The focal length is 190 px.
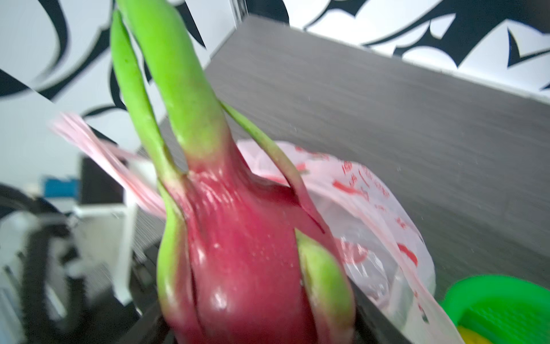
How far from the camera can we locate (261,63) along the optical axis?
46.2 cm

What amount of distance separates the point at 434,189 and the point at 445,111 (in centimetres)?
14.1

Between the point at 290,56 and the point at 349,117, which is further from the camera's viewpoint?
the point at 290,56

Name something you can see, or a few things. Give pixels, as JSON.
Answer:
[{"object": "dragon fruit", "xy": [238, 252]}]

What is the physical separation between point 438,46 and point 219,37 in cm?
50.1

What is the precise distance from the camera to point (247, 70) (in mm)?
463

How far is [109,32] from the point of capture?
0.35 m

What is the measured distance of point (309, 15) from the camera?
1.524 feet

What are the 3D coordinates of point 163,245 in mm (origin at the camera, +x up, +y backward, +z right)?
(-23, -66, -35)

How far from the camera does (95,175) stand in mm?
131

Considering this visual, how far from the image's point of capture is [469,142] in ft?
1.02

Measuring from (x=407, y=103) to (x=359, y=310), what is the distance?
40.6 centimetres

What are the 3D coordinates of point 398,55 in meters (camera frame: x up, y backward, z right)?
(0.229, -0.403, 0.276)

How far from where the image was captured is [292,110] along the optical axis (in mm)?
397

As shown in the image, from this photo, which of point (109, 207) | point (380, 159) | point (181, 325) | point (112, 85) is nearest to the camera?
point (181, 325)

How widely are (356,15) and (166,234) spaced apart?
0.54 meters

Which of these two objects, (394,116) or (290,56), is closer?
(394,116)

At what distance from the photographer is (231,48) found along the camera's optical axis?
50.4cm
